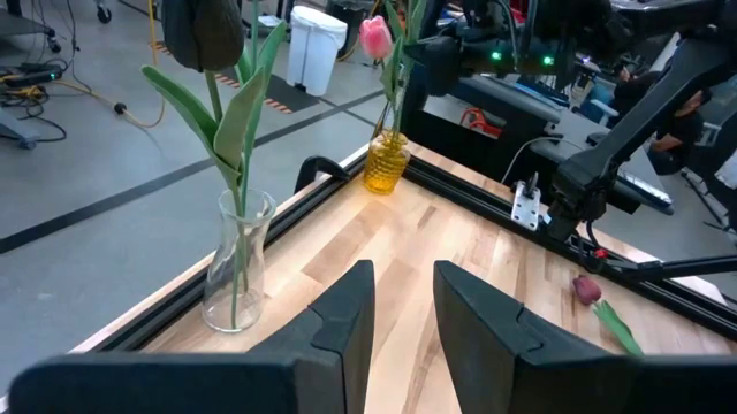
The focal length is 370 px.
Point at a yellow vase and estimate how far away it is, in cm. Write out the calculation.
Location: (387, 159)
Edge pixels: (379, 193), (392, 140)
Size in pixels = sqrt((392 - 379)^2 + (193 - 140)^2) = 55 px
Actual size ≈ 9.6 cm
Depth = focal length * actual size / size in pixels = 370 * 9.6 / 55 = 64.6 cm
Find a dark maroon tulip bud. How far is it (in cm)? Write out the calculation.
Location: (200, 22)
Edge pixels: (164, 35), (243, 35)
Size in pixels = 243 - 164 = 79 px
Actual size ≈ 3.3 cm
Depth = focal length * actual size / size in pixels = 370 * 3.3 / 79 = 15.5 cm
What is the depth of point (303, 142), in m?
2.559
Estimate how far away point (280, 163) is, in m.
2.246
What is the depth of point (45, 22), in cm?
274.4
